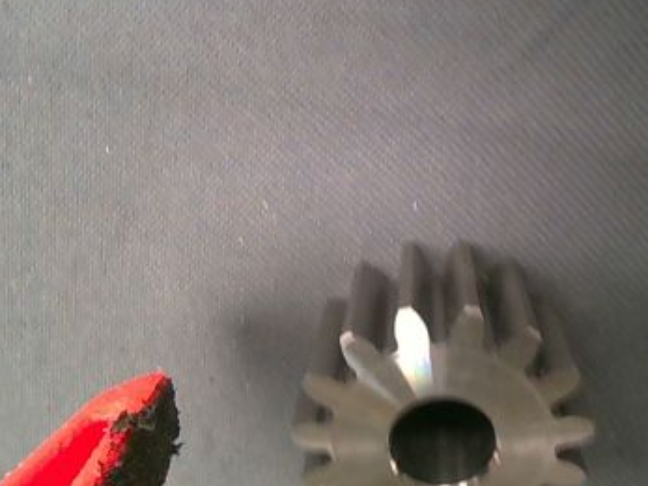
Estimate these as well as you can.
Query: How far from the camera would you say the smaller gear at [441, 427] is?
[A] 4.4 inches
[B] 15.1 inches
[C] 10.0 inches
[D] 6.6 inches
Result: [A]
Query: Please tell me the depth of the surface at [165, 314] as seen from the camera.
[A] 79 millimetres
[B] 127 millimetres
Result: [B]
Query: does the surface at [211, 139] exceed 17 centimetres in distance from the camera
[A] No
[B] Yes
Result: [A]
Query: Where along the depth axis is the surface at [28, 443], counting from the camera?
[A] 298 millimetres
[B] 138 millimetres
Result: [B]
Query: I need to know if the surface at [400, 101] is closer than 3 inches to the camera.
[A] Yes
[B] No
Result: [B]
